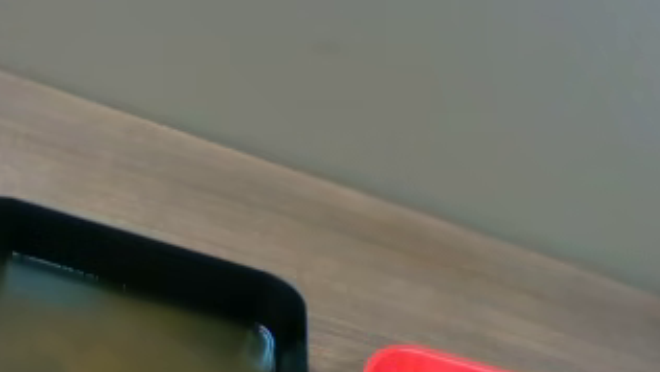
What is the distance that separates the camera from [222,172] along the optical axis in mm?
562

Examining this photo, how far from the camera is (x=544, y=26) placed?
580 mm

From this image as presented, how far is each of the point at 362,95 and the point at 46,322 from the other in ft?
1.15

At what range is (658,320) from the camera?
630mm

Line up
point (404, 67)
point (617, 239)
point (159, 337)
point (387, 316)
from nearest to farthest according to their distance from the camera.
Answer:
point (159, 337), point (387, 316), point (404, 67), point (617, 239)

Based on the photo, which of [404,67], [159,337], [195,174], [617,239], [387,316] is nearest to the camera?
[159,337]

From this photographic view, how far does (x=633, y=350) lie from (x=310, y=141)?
1.061 ft

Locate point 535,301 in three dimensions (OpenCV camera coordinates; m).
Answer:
(0.171, 0.097, 0.568)

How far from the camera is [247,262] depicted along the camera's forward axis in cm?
45.5

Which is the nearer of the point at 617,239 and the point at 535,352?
the point at 535,352

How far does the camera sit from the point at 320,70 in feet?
1.93

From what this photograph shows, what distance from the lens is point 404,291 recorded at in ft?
1.64

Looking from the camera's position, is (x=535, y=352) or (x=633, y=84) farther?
(x=633, y=84)

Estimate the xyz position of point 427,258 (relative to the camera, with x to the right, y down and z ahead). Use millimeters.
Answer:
(79, 60, 563)

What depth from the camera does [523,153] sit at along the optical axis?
63.0 cm

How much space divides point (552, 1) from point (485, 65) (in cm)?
7.1

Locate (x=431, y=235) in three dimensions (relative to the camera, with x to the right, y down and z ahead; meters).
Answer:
(0.089, 0.044, 0.606)

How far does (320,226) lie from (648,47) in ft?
1.04

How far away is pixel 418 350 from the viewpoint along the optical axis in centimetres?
40.8

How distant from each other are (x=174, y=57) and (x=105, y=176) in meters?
0.14

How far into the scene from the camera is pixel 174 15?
22.19 inches

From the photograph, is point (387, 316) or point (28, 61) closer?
point (387, 316)

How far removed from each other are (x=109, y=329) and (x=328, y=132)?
31.9cm
